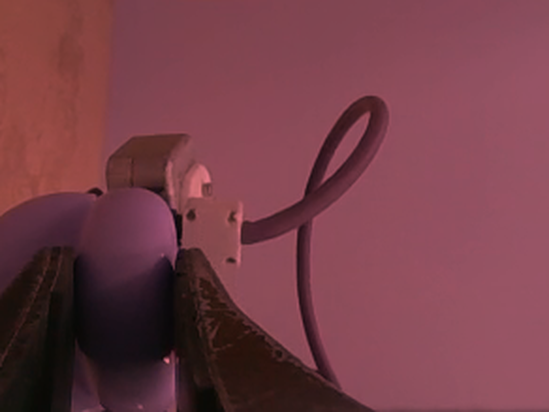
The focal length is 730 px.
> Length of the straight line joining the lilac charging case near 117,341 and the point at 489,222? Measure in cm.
74.1
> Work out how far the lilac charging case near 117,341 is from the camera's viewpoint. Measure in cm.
13.7
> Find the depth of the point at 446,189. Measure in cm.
83.2
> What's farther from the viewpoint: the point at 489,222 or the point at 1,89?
point at 489,222
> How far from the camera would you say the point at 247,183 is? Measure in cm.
83.1
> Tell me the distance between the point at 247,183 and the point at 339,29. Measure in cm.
20.3
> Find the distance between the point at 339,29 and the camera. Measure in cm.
83.4
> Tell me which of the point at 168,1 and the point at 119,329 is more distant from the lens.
point at 168,1
